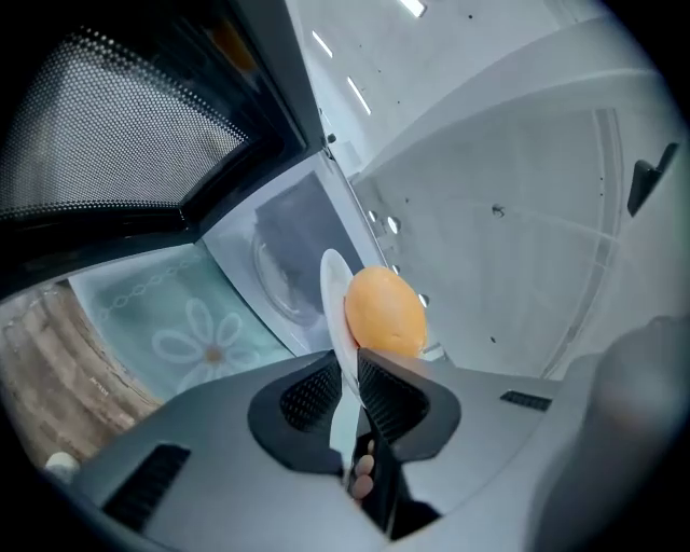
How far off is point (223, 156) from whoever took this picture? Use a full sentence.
Measured from the camera, point (223, 156) is 120 millimeters away.
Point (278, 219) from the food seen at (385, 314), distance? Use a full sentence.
Taking depth into account, point (278, 219) and the food seen at (385, 314) are 198 millimeters apart.
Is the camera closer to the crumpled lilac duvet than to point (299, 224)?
I can't spot any crumpled lilac duvet.
